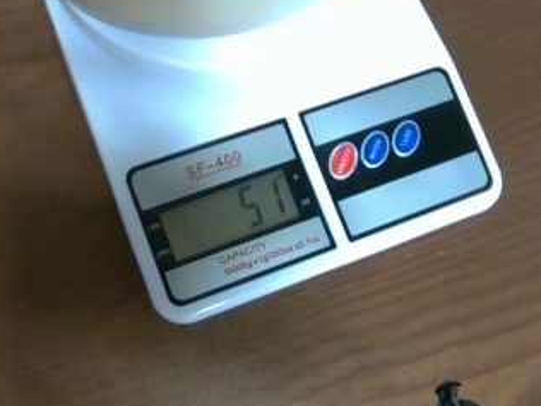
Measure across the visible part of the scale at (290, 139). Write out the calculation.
Physical span ≈ 15.1 cm
Edge pixels: (102, 158), (441, 37)
Apparent span = sqrt((441 - 102)^2 + (158 - 37)^2) = 360 px
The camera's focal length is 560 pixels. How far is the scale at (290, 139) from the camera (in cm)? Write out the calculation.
Depth = focal length * physical span / apparent span = 560 * 15.1 / 360 = 23.5 cm
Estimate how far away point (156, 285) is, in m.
0.208
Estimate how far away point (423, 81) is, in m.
0.230
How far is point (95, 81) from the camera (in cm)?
21.9
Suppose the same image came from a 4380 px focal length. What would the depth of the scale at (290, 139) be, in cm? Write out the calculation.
Depth = focal length * physical span / apparent span = 4380 * 15.1 / 360 = 183.7 cm
